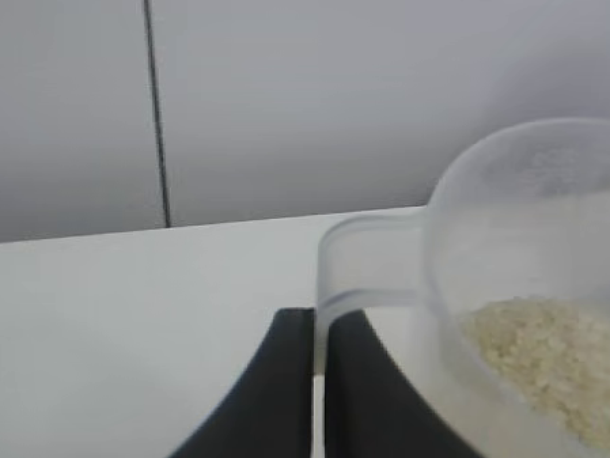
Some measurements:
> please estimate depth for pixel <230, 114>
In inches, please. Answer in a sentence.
I'd estimate 19.3 in.
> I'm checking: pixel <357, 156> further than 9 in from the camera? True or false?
true
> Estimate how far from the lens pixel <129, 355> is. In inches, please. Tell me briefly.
15.1 in.
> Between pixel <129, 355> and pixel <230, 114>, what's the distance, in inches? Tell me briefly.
7.4 in or so.
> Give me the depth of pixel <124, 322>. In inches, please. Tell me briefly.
Maybe 15.8 in.
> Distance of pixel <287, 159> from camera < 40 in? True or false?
true
